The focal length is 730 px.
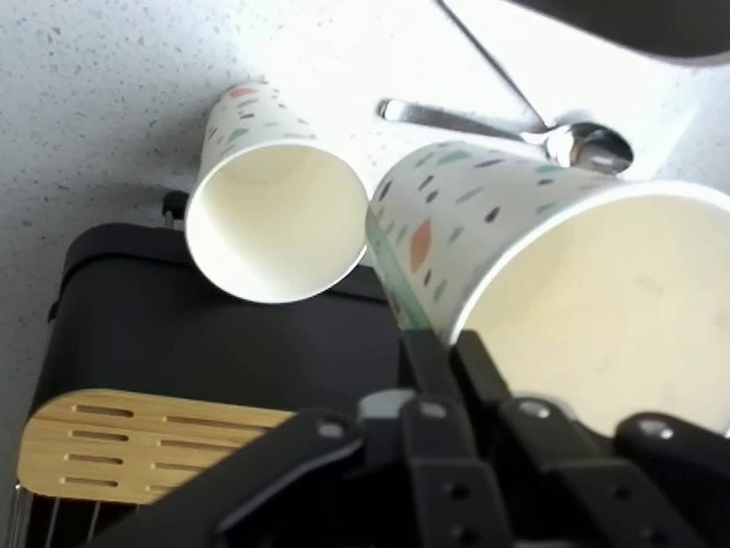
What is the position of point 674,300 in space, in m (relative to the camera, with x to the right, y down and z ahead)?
(0.083, 0.007, 0.205)

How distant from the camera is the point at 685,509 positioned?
116 mm

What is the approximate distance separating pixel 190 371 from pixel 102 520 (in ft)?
0.736

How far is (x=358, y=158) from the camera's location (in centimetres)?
45.2

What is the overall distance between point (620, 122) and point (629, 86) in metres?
0.023

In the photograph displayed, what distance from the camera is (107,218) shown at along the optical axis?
17.23 inches

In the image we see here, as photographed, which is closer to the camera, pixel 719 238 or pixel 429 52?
pixel 719 238

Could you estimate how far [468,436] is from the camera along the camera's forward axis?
0.122 metres

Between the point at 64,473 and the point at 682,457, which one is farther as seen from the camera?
the point at 64,473

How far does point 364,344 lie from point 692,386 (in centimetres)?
18.0

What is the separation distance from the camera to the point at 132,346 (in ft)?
0.978

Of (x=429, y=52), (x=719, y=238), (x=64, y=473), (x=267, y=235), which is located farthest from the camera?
(x=429, y=52)

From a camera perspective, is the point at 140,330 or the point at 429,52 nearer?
the point at 140,330

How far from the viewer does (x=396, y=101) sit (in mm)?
435

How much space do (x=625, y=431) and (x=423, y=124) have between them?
0.342 metres

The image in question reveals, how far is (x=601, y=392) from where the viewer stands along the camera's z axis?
21.7 centimetres

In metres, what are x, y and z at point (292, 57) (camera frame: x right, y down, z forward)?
(-0.041, -0.120, 0.408)

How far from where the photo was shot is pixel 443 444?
4.62 inches

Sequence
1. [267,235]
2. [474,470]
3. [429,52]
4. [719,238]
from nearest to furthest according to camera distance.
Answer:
1. [474,470]
2. [719,238]
3. [267,235]
4. [429,52]

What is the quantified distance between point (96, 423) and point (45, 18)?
21.9cm

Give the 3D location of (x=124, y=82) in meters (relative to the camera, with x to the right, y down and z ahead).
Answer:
(-0.131, -0.105, 0.394)

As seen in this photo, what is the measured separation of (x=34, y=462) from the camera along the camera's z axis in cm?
27.9

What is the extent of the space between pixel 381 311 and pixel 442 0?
0.569 feet
